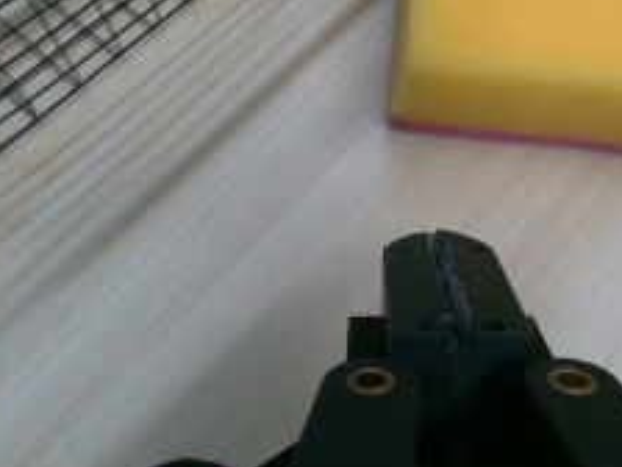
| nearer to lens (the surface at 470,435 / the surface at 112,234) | surface at 470,435 |
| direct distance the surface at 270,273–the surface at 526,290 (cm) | 6 |
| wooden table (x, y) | 137,326 |
